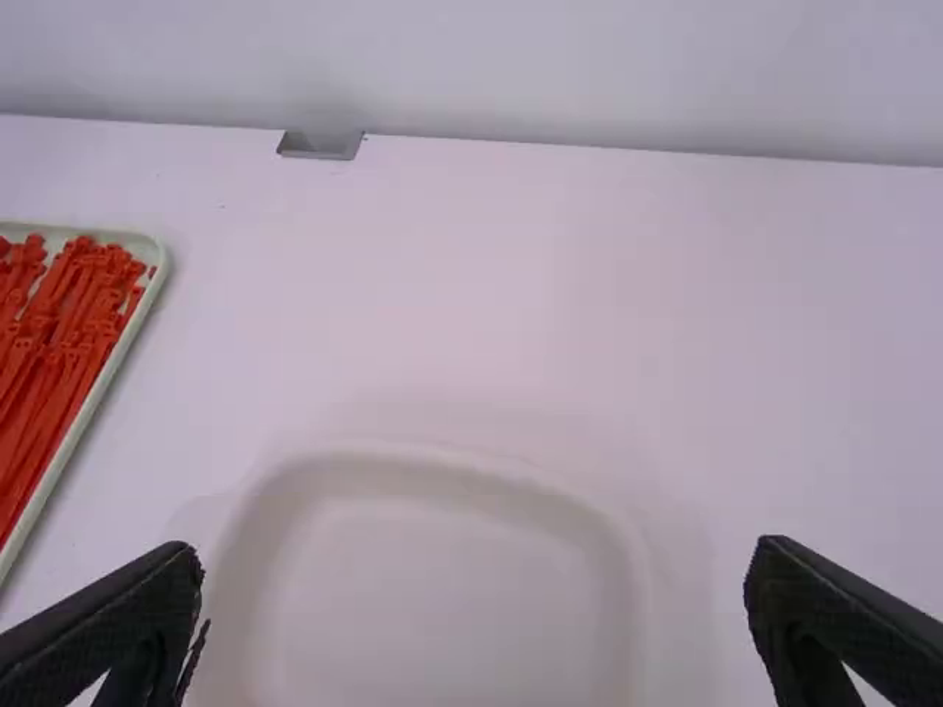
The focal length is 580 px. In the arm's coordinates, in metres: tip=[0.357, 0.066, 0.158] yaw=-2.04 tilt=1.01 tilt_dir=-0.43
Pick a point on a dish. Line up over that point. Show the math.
Dish: pixel (441, 464)
Where the gripper would land: (507, 661)
Offset right in the image ≈ -0.028 m
Offset up in the image ≈ 0.081 m
Image right, in the arm's axes = (cos(yaw), sin(yaw)) = (cos(-2.04), sin(-2.04)) = (-0.452, -0.892)
Image up, in the arm's axes = (-sin(yaw), cos(yaw)) = (0.892, -0.452)
Move = offset right × image right + offset up × image up = -0.028 × (-0.452, -0.892) + 0.081 × (0.892, -0.452) = (0.085, -0.012) m
Goal = tip + move = (0.357, 0.066) + (0.085, -0.012) = (0.442, 0.054) m
Length of the move = √(0.085² + (-0.012)²) = 0.086 m
Lined up already (within 0.02 m)? 0.086 ≥ 0.02, so no
